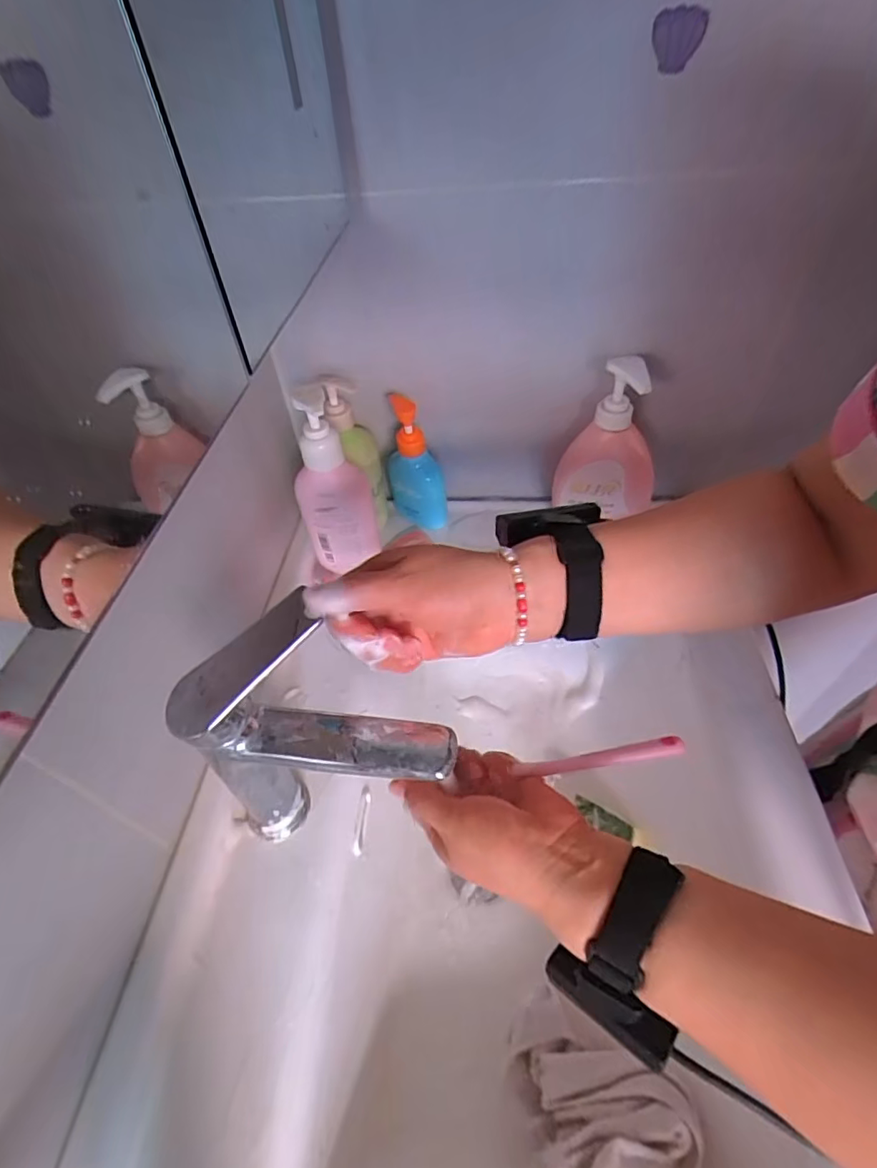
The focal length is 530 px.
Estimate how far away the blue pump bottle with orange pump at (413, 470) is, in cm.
63.4
